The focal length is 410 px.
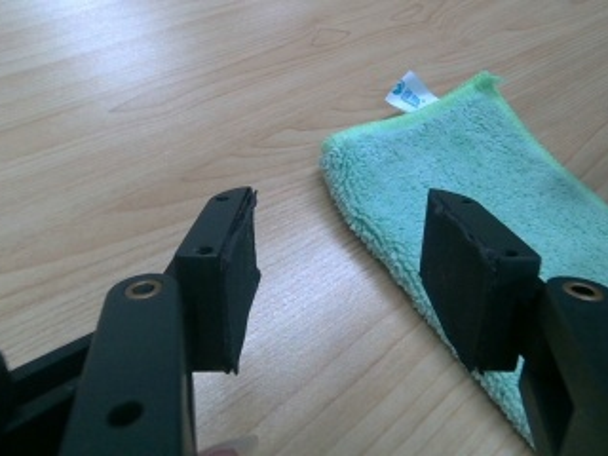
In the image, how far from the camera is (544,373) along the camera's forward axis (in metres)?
0.072

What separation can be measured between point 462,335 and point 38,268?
0.154m

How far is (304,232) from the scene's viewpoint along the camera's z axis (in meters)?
0.184

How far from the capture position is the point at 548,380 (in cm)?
7.1

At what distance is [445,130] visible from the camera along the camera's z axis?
21.4cm

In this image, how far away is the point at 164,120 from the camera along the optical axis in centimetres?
20.5

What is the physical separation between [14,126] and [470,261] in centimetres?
20.7

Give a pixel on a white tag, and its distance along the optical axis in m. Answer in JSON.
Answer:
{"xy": [411, 92], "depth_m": 0.222}

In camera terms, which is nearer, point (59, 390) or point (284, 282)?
point (59, 390)

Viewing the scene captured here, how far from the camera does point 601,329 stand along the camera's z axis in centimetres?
6.1

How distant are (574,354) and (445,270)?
0.035 meters

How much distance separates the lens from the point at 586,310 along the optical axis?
0.065 metres

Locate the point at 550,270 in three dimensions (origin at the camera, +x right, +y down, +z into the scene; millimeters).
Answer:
(112, 19, 183)

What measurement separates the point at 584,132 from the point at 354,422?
22.6 centimetres

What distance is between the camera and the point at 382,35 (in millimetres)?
268

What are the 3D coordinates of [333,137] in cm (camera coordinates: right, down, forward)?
(1.4, -4.1, 18.8)

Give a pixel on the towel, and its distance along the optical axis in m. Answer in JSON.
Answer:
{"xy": [519, 190], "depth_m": 0.205}

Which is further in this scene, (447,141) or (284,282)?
(447,141)

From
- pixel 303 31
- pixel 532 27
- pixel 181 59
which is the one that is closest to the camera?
pixel 181 59
